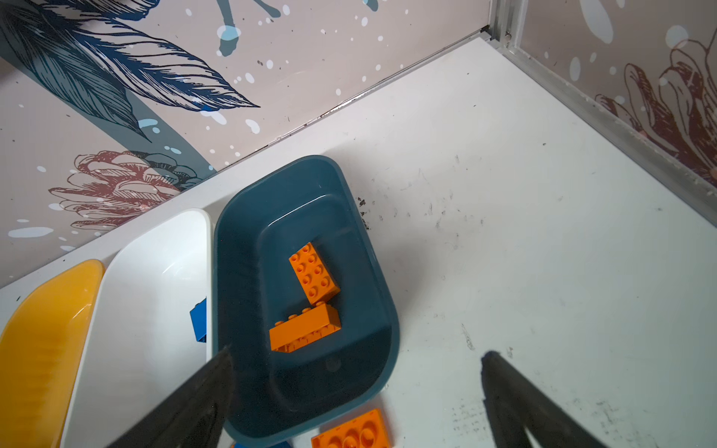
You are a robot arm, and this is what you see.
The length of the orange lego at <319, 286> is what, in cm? Approx. 6.4 cm.
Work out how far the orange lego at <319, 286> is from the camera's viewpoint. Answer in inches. Approx. 10.5 in.
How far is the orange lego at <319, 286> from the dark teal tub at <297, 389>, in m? Approx. 0.094 m.
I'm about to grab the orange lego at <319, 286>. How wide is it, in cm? Approx. 3.2 cm.
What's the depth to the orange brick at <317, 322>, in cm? Approx. 23.9 cm.
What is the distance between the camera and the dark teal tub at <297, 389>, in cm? Approx. 24.7 cm.
